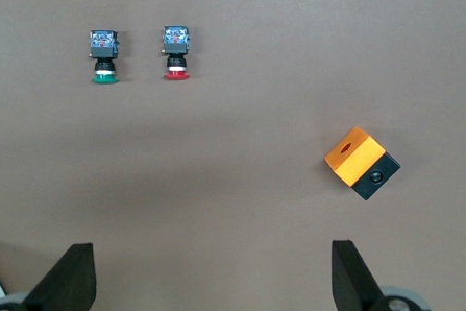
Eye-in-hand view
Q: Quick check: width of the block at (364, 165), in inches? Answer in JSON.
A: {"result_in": 3.5}
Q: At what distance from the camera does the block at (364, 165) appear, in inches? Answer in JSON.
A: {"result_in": 22.4}
